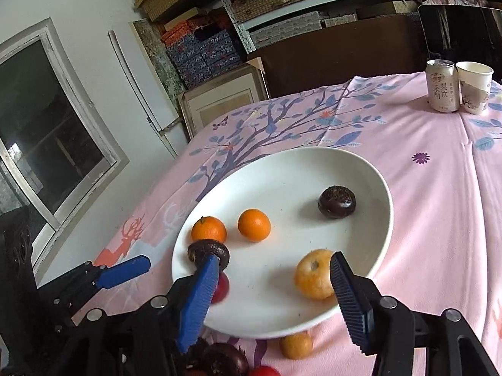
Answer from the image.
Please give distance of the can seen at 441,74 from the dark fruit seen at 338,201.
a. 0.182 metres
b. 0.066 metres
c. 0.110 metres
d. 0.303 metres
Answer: d.
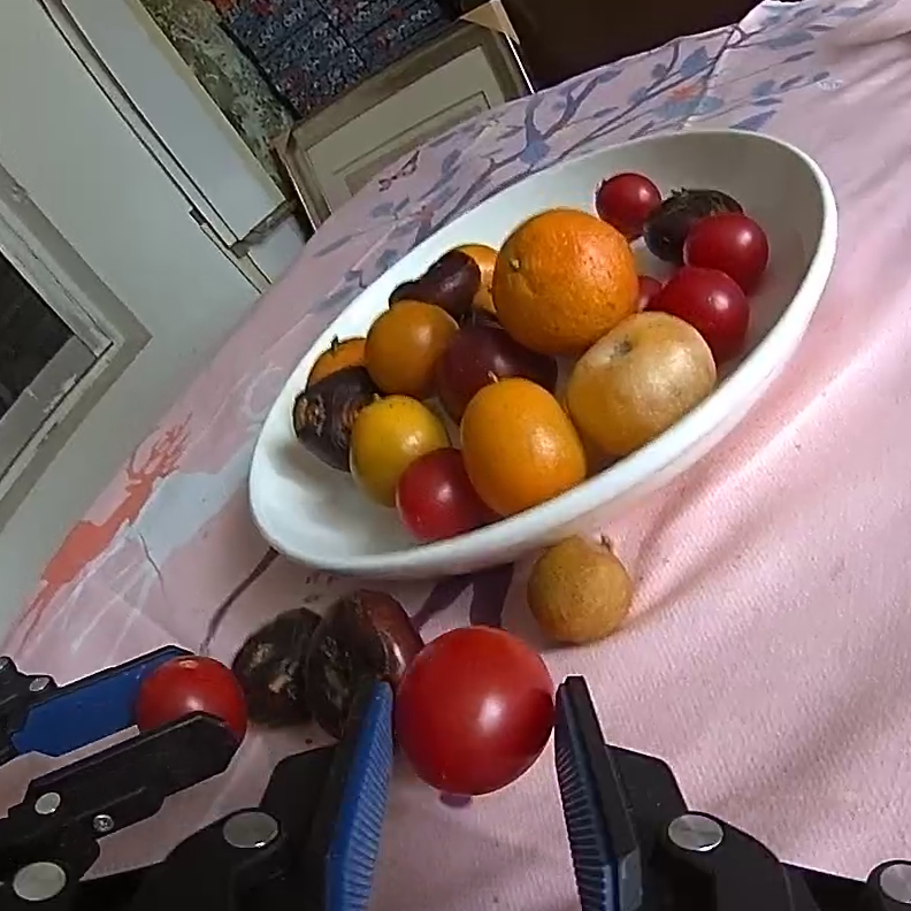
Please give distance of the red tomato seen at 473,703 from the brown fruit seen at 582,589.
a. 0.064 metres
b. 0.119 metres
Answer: a.
